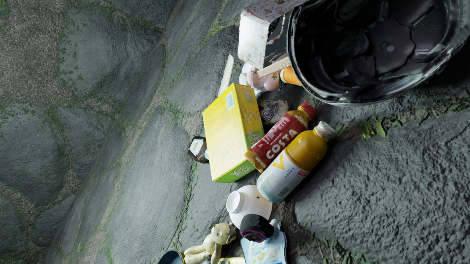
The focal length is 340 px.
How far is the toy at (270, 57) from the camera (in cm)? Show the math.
Opposite edges: (273, 32), (256, 94)
Actual size ≈ 16.7 cm
Apparent size = sqrt((273 - 256)^2 + (94 - 32)^2) = 64 px
Depth = focal length * actual size / apparent size = 340 * 16.7 / 64 = 88.7 cm
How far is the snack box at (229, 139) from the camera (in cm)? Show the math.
Opposite edges: (231, 84), (244, 175)
Actual size ≈ 23.6 cm
Apparent size = sqrt((244 - 231)^2 + (175 - 84)^2) = 92 px
Depth = focal length * actual size / apparent size = 340 * 23.6 / 92 = 87.2 cm
